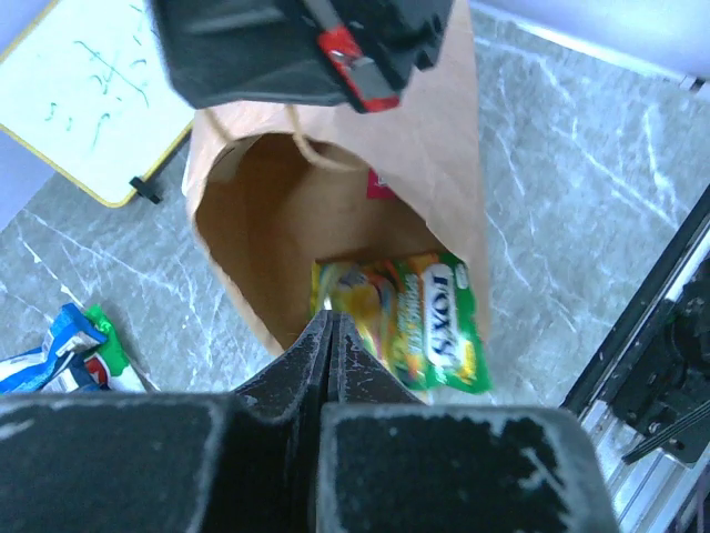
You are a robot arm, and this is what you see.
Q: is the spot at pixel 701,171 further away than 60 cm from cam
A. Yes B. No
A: B.
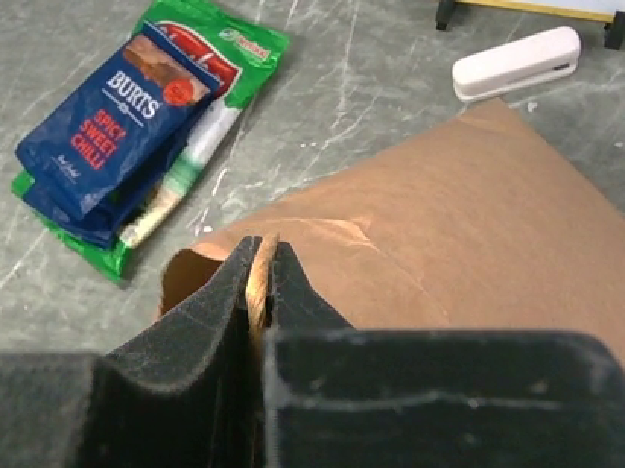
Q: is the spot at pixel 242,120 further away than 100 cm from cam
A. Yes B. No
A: B.
